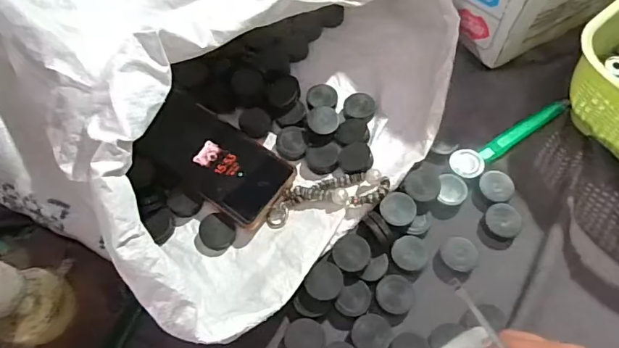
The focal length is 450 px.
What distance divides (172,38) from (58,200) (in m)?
0.173

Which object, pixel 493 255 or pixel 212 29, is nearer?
pixel 212 29

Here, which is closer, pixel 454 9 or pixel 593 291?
pixel 593 291

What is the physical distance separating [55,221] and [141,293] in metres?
0.139

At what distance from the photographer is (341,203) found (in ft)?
1.354

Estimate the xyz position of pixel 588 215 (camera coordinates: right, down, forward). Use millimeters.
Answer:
(266, 40, 433)

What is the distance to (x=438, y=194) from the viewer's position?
42.3 cm

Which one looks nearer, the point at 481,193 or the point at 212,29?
the point at 212,29

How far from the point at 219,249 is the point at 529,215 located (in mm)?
292

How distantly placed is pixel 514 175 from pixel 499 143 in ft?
0.114

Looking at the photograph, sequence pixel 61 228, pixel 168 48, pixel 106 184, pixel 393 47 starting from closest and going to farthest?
1. pixel 106 184
2. pixel 168 48
3. pixel 61 228
4. pixel 393 47

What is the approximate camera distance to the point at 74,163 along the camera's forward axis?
1.076 ft

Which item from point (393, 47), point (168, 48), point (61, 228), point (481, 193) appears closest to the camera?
point (168, 48)

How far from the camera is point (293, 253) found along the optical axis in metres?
0.392

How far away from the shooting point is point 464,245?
41.7 cm

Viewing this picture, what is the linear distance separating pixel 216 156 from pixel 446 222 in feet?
0.750

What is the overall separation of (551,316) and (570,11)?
309 millimetres

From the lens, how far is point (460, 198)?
0.424m

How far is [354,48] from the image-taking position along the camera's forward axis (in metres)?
0.533

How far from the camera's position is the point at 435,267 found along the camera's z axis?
0.406m

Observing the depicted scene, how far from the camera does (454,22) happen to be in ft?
1.534

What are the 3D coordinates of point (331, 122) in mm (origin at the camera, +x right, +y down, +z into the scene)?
(22, -53, 460)

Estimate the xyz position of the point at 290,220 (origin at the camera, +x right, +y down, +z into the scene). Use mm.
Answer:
(-18, 44, 430)
